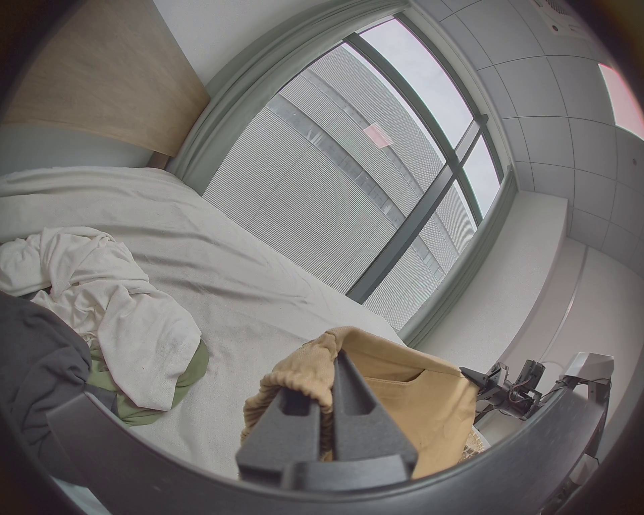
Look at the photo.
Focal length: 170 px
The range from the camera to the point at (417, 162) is 1252 mm.
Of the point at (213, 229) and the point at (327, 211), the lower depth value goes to the point at (213, 229).
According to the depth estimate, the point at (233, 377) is 219 mm from the camera.
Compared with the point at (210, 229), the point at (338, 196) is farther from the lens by 585 mm.
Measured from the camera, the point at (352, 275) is 1414 mm away.
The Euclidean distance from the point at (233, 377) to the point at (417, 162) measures 1725 mm.
